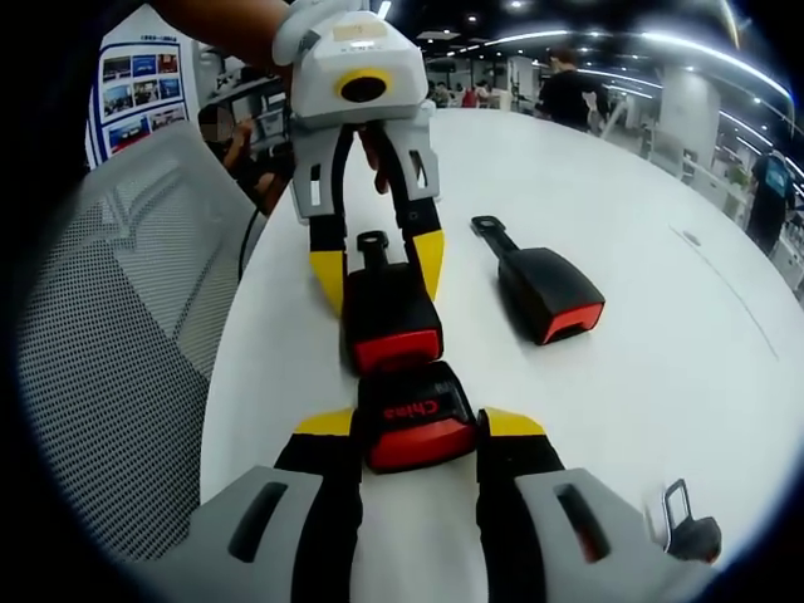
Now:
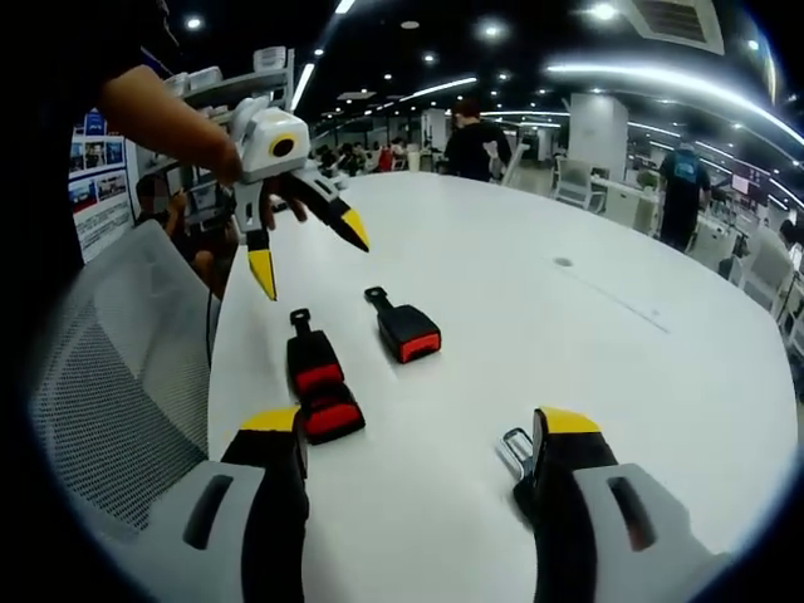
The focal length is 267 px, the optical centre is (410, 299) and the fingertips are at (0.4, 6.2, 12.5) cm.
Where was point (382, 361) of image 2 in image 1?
[505, 329]
